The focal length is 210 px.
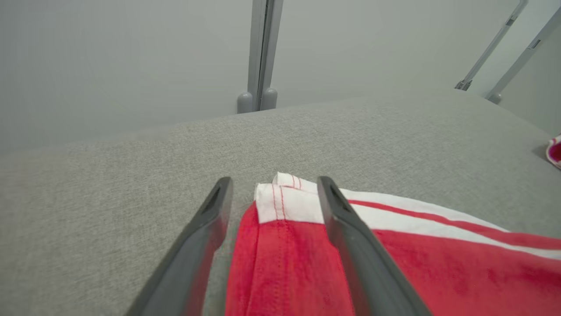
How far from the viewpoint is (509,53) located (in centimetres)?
82.0

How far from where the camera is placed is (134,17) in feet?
1.078

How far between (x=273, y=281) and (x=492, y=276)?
12.7cm

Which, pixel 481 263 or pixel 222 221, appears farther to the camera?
pixel 481 263

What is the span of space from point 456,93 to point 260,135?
0.450m

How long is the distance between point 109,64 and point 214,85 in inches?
7.40

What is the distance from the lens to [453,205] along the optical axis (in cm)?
18.0

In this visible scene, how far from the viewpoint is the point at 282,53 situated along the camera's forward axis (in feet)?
1.660

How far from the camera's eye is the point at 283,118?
0.797ft

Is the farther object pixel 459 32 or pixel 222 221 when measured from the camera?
pixel 459 32

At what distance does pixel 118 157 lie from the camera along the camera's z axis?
167mm

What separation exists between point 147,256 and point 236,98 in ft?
1.506

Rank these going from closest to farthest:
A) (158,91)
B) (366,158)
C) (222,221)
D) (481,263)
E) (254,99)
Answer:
(222,221) < (481,263) < (366,158) < (158,91) < (254,99)

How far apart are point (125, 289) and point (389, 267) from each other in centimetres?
12.1

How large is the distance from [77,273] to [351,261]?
0.135m

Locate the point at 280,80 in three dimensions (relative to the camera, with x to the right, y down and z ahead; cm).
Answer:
(-0.2, -22.6, 55.3)

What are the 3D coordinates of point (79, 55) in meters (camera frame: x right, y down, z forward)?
(-0.323, -0.179, 0.325)

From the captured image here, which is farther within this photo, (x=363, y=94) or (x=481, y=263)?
(x=363, y=94)

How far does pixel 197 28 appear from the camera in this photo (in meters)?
0.382

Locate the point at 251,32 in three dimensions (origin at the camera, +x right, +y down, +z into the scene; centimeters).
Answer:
(-6.0, -27.8, 43.5)

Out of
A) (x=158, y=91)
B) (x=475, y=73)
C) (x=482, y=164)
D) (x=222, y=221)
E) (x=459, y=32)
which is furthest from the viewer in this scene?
(x=475, y=73)

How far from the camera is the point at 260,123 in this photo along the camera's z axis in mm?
230

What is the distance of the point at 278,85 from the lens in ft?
1.846
